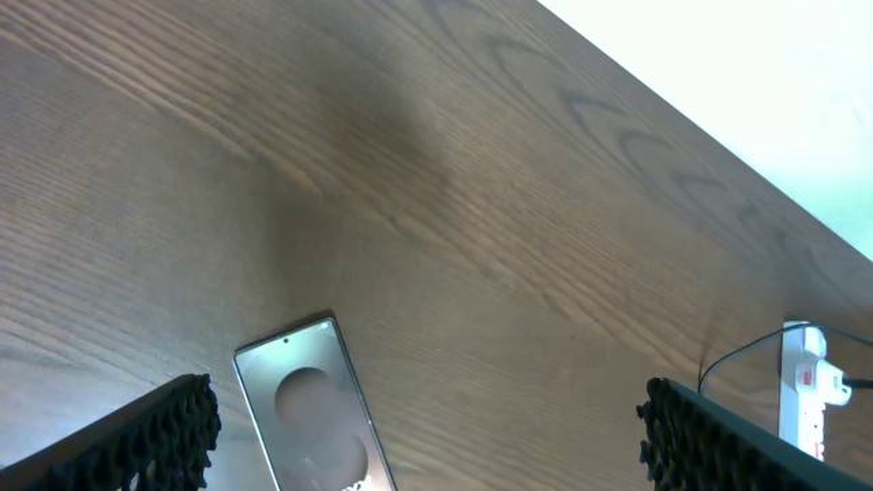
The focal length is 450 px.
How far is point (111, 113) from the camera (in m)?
0.320
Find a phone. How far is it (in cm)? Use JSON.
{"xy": [295, 373], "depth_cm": 34.1}
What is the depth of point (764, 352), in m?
0.602
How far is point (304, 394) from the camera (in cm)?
34.1
